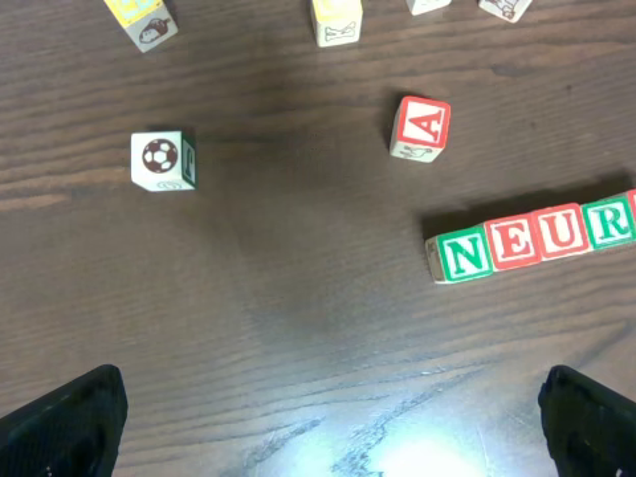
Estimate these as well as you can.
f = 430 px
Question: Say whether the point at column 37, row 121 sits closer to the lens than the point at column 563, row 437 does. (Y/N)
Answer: N

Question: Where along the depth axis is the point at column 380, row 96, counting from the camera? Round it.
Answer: approx. 0.29 meters

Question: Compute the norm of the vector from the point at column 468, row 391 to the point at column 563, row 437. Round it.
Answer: approx. 0.20 meters

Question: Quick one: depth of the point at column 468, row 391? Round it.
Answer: approx. 0.27 meters

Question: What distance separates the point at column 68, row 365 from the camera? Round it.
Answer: approx. 0.28 meters

